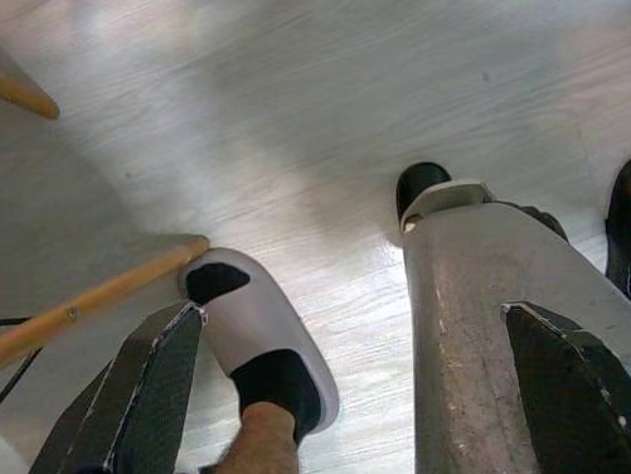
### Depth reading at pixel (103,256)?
It's about 0.651 metres away.

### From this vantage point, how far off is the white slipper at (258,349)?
The depth is 0.594 metres.

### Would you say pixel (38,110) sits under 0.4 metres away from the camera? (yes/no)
no

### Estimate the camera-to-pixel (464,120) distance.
It's roughly 0.567 metres from the lens.

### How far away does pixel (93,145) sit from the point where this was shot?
About 0.621 metres.

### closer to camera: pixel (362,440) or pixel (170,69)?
Closer: pixel (170,69)

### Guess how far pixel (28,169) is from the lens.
Its depth is about 0.640 metres.

